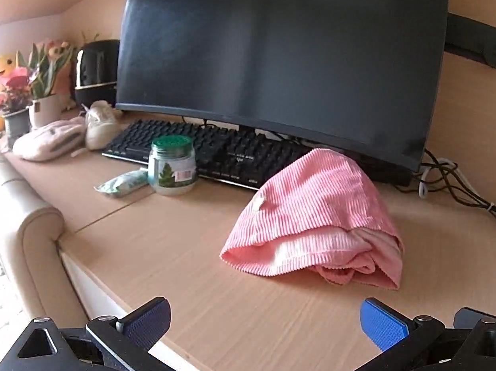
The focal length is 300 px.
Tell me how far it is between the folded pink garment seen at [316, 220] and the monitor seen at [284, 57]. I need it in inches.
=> Around 11 inches.
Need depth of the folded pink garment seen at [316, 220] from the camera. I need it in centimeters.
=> Somewhere near 32 centimeters.
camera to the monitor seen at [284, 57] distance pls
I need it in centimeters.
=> 43 centimeters, roughly.
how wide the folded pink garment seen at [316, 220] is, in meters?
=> The folded pink garment seen at [316, 220]: about 0.18 meters.
